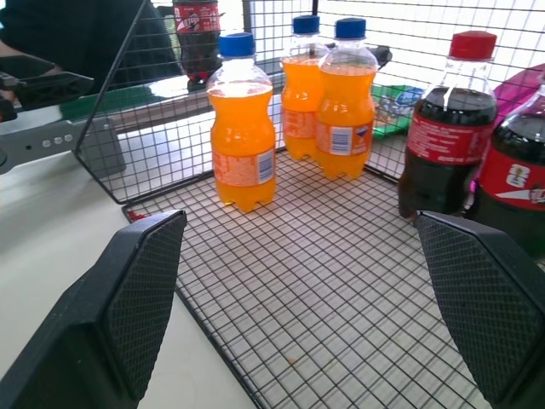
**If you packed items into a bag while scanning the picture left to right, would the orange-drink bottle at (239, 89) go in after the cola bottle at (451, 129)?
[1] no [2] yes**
1

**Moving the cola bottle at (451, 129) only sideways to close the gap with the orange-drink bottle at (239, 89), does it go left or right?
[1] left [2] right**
1

